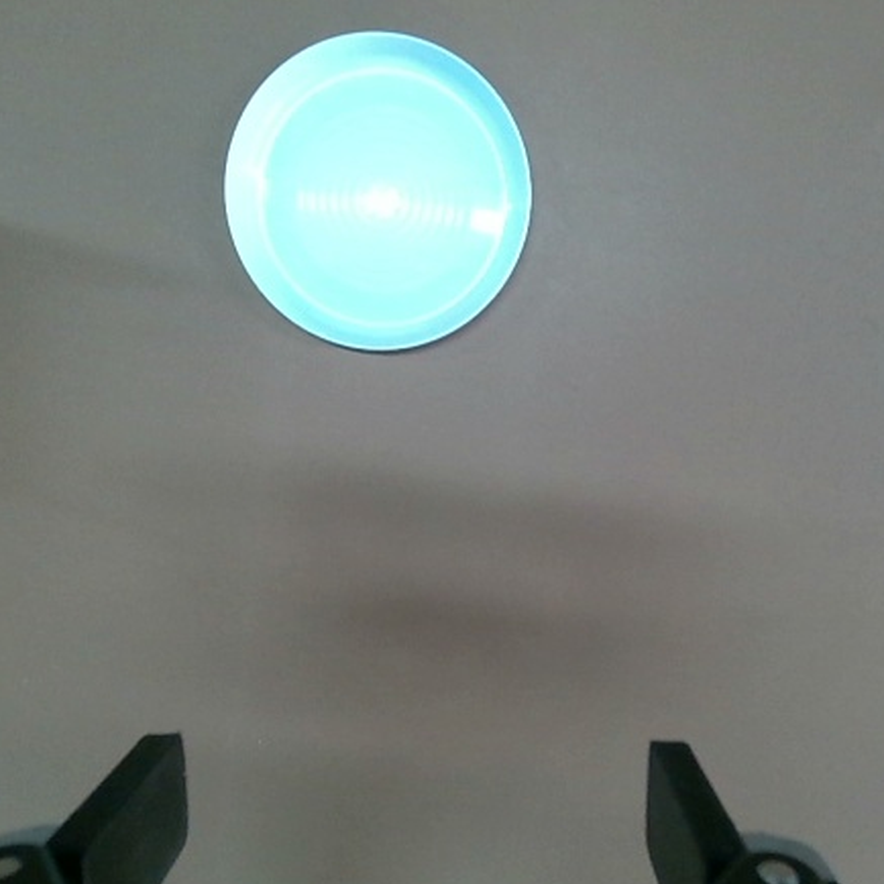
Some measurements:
Measured from the fingertips, the pale blue plate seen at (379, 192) is 16 in away.
